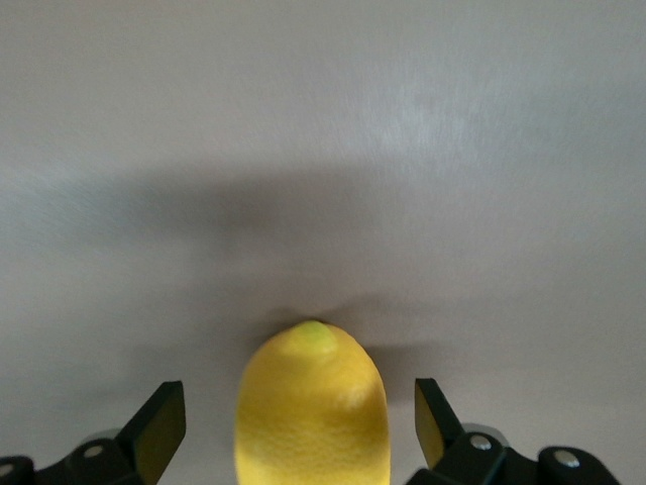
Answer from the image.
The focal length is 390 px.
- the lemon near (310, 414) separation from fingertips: 32mm
